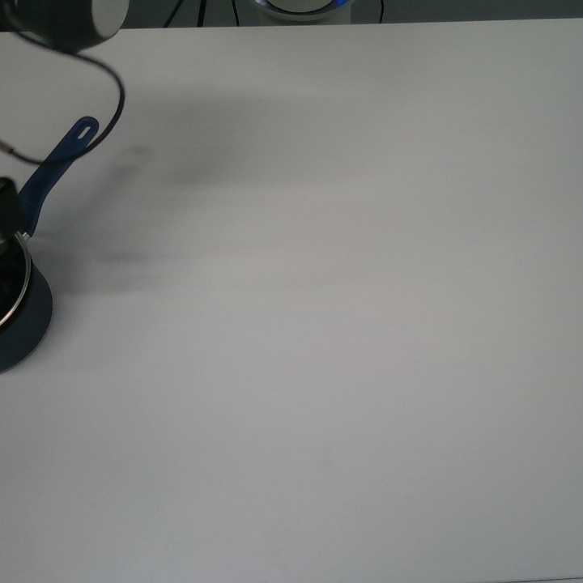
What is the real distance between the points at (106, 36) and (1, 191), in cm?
17.7
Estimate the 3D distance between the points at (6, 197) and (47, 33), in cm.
16.5
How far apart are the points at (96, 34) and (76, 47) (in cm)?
2.4
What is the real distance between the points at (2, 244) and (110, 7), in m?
0.278
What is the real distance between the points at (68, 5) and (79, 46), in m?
0.047
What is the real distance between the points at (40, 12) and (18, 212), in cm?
20.5
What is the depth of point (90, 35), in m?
0.595
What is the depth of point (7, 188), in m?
0.668
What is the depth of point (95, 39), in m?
0.604
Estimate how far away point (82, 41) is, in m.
0.601
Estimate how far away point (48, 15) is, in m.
0.571
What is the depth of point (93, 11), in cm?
57.8
